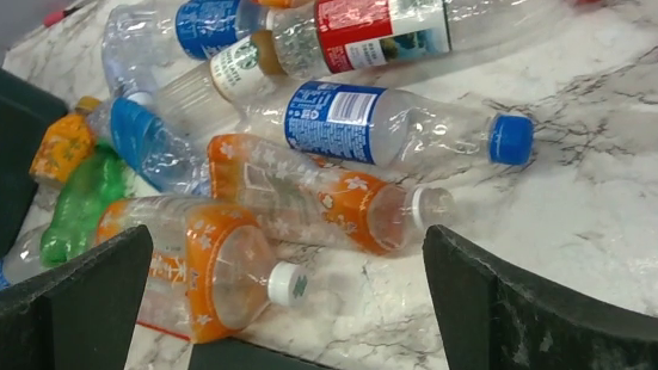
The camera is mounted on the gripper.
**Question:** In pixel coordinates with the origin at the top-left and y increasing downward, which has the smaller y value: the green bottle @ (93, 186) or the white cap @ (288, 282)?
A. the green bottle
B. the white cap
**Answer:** A. the green bottle

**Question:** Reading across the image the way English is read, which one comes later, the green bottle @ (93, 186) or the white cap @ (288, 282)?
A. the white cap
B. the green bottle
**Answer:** A. the white cap

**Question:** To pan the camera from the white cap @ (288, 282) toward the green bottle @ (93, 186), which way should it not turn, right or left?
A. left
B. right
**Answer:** B. right

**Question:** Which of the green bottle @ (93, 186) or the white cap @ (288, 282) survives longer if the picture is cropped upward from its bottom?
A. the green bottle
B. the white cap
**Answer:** A. the green bottle

